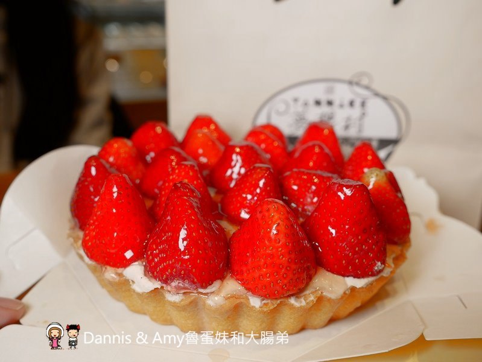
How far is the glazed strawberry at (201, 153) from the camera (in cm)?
28.5
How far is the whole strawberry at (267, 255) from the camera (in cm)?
18.0
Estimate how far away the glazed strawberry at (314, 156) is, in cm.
25.3
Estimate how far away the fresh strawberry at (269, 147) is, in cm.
28.4
